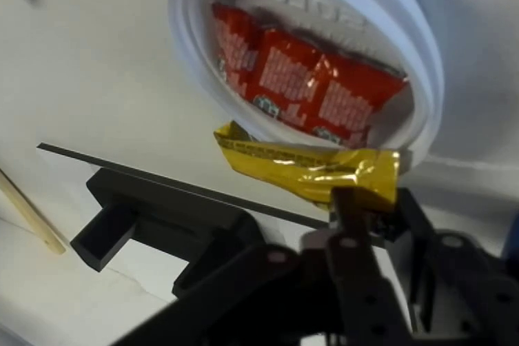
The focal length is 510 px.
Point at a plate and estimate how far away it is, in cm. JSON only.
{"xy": [429, 78], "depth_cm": 14.2}
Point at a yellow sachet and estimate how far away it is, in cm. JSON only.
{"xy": [302, 169], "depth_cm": 16.8}
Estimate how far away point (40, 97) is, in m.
0.335
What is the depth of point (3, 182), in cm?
53.5
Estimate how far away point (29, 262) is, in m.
0.614
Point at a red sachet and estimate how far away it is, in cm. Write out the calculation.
Position in the image: (289, 72)
Edge pixels: (253, 68), (318, 88)
Size in the image = √((318 - 253)² + (88 - 68)²) = 68 px
Actual size ≈ 2.3 cm
Depth = focal length · actual size / size in the image = 510 · 2.3 / 68 = 17.2 cm
